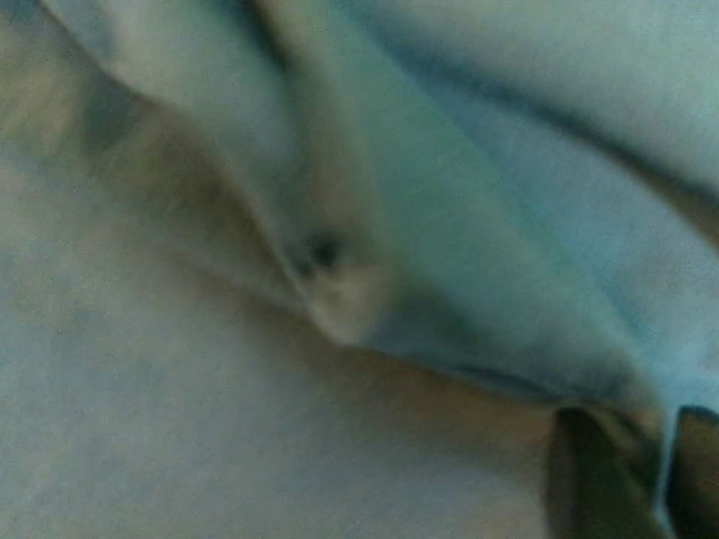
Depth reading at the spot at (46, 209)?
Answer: 11.5 centimetres.
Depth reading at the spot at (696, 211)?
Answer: 12.4 centimetres.
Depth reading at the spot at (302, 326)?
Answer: 12.2 centimetres.
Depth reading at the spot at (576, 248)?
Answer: 12.4 centimetres.
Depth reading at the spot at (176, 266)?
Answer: 11.9 centimetres.
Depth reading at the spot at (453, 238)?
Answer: 11.8 centimetres.
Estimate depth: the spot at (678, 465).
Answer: 11.6 centimetres.
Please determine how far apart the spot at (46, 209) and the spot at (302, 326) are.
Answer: 4.7 centimetres.
